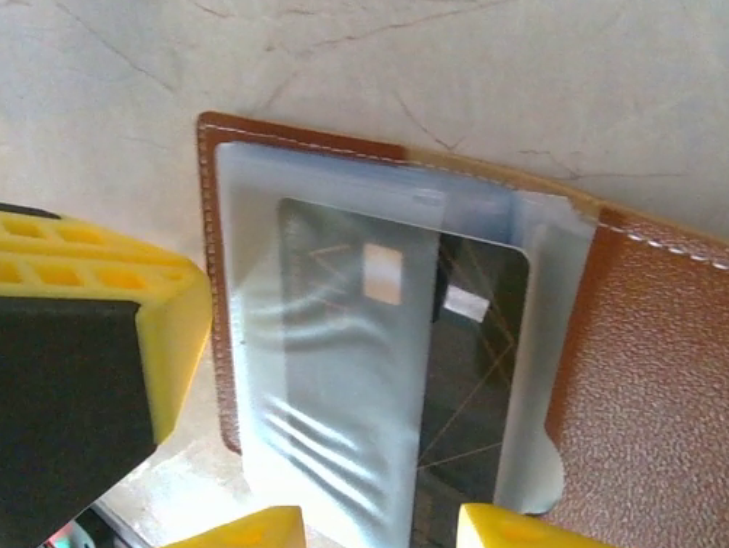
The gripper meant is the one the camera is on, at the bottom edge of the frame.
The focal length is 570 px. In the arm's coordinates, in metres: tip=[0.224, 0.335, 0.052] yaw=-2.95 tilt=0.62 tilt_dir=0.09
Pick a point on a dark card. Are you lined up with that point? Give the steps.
Dark card: pixel (472, 361)
Where the gripper would land if it went straight down: (469, 439)
Error right in the picture ~ -0.001 m
Error up in the picture ~ 0.017 m
Picture right, in the arm's axes = (cos(yaw), sin(yaw)) = (cos(-2.95), sin(-2.95)) = (-0.982, -0.190)
Picture up, in the arm's axes = (-sin(yaw), cos(yaw)) = (0.190, -0.982)
Move = error right * picture right + error up * picture up = -0.001 * (-0.982, -0.190) + 0.017 * (0.190, -0.982) = (0.004, -0.017) m
Target = tip + move = (0.224, 0.335) + (0.004, -0.017) = (0.228, 0.318) m
Length of the move = sqrt(0.004**2 + (-0.017)**2) = 0.017 m
Lined up (within 0.02 m)? 0.017 < 0.02, so yes
